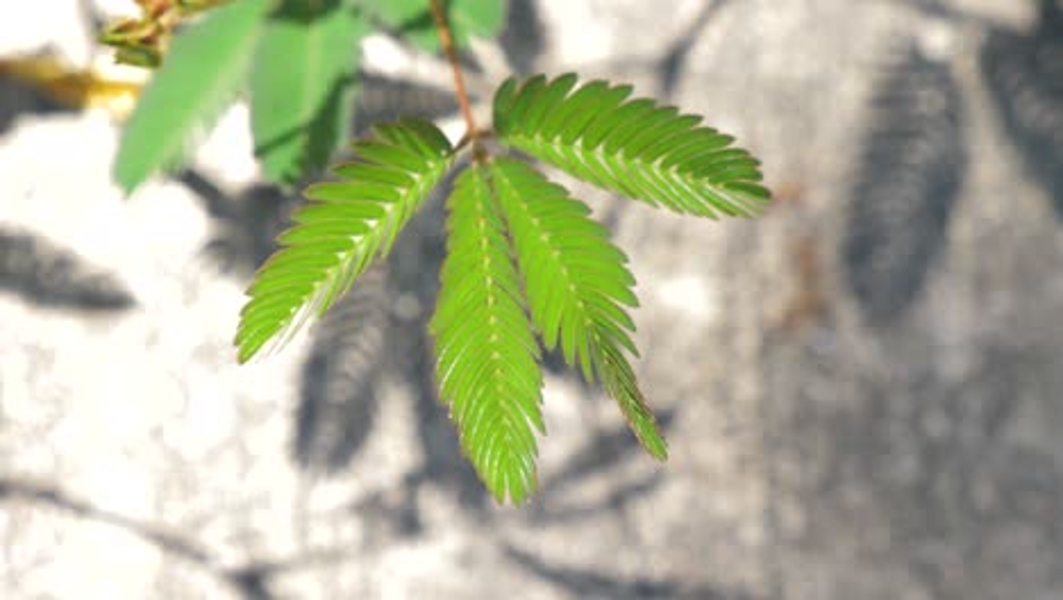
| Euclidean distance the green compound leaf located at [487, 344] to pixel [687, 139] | 4.1cm |
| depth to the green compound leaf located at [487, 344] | 21.5cm |
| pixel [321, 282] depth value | 21.8cm |
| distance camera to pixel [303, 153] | 26.8cm |
